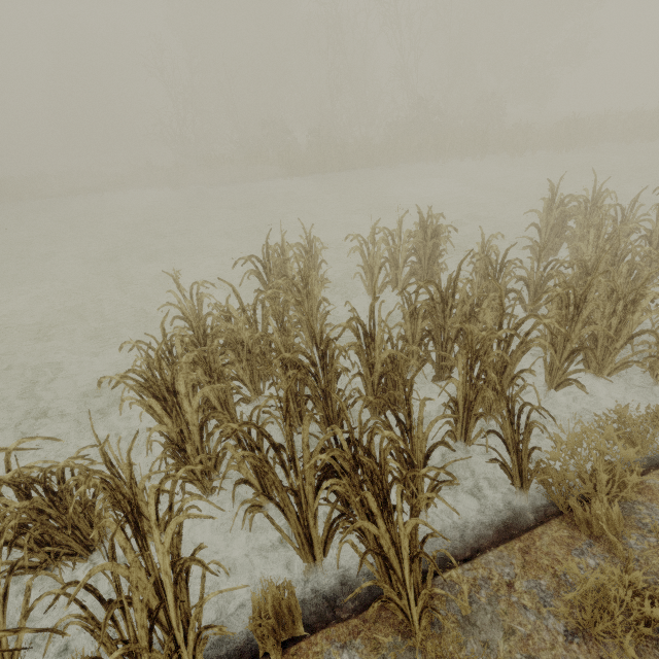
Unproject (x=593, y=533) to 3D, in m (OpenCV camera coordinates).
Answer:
(2.21, 1.71, 2.76)

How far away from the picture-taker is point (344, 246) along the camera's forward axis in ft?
35.1

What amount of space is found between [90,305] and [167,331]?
351 centimetres

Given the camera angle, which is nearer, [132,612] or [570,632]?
[570,632]

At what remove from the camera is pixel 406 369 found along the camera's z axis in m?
3.95

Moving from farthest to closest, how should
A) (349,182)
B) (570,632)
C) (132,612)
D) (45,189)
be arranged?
(45,189)
(349,182)
(132,612)
(570,632)

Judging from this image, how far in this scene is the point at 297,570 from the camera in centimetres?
306

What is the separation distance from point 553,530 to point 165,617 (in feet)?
10.3

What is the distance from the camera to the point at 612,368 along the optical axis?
4.29 m

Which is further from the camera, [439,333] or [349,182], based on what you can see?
[349,182]

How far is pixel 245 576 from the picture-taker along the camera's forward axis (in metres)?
3.11

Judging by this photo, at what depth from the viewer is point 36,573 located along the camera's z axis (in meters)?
2.94

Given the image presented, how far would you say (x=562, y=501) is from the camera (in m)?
3.01

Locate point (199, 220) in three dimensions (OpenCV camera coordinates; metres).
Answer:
(-6.21, -5.18, 15.72)

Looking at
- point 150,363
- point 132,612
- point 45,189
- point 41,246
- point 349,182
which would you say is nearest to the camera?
point 132,612

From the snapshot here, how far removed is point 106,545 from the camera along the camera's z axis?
134 inches

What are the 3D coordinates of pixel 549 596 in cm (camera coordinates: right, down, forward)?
(160, 195, 240)

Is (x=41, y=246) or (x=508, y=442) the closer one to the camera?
(x=508, y=442)
